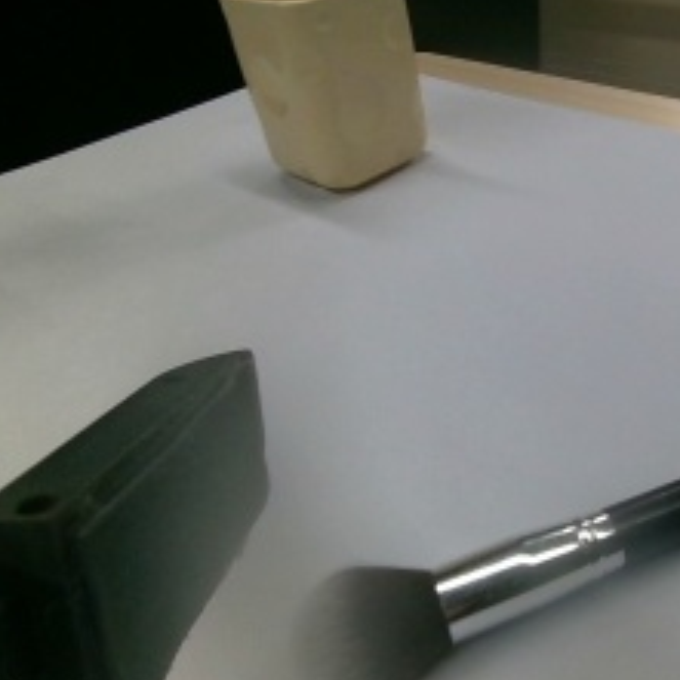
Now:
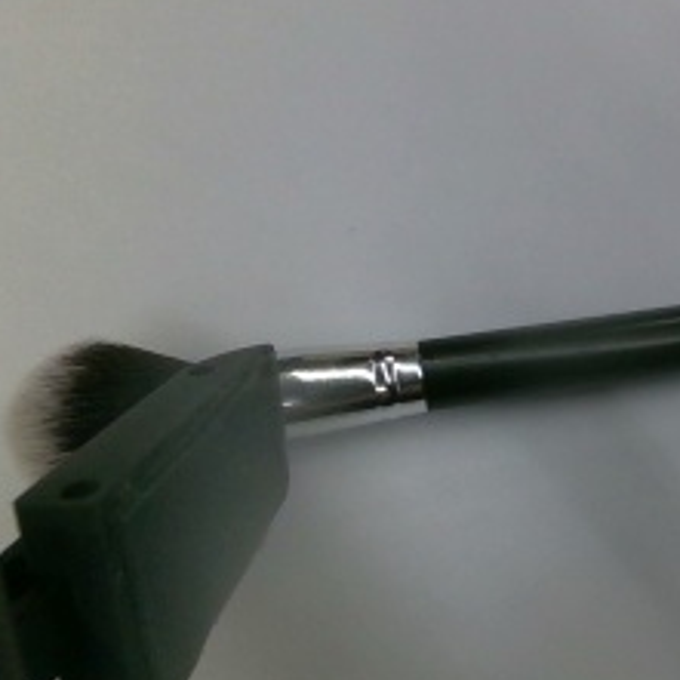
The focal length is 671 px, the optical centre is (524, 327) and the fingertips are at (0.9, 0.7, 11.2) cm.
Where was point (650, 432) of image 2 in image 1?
out of view
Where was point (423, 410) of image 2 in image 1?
[621, 562]
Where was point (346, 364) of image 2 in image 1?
[554, 534]
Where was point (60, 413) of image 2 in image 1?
[334, 640]
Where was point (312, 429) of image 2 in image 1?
[538, 598]
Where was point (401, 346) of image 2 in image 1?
[591, 513]
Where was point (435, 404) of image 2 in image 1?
[631, 552]
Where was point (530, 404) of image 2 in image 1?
out of view
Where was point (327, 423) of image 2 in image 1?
[549, 589]
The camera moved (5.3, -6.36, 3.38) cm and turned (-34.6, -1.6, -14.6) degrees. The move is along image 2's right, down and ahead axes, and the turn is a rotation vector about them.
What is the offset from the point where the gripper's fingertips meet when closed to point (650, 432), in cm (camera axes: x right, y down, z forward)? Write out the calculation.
Match in image 1: out of view, so can't triangulate
Depth ≈ 16.5 cm
Right of the camera = (x − centre x) × depth ÷ focal length = (650 − 524) × 16.5 ÷ 671 = 3.1 cm
Down from the camera = (y − centre y) × depth ÷ focal length = (432 − 327) × 16.5 ÷ 671 = 2.6 cm
Offset = (right, down, depth) − fingertips = (3.1, 2.6, 16.5) − (0.9, 0.7, 11.2) = (2.2, 1.9, 5.3) cm
Between the fingers? no
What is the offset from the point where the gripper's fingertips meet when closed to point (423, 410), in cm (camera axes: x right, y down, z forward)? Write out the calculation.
Match in image 1: (621, 562)
Lens distortion: small
Corrected for the turn = (621, 562) rotated by (34.6, 1.6, 14.6) degrees = (628, 167)
Parallax in y = 167 − 410 = -243 px
Pixels from centre = 167 − 327 = -160 px
Depth = (focal length × move down − pixels from centre × move ahead) ÷ parallax = (671 × (-6.36) − (-160) × 3.38) ÷ (-243) = (-4267.56 − (-540.8)) ÷ (-243) = -3726.76 ÷ (-243) = 15.3 cm
Right of the camera = (x − centre x) × depth ÷ focal length = (423 − 524) × 15.3 ÷ 671 = -2.3 cm
Down from the camera = (y − centre y) × depth ÷ focal length = (410 − 327) × 15.3 ÷ 671 = 1.9 cm
Offset = (right, down, depth) − fingertips = (-2.3, 1.9, 15.3) − (0.9, 0.7, 11.2) = (-3.2, 1.2, 4.1) cm
Between the fingers? no
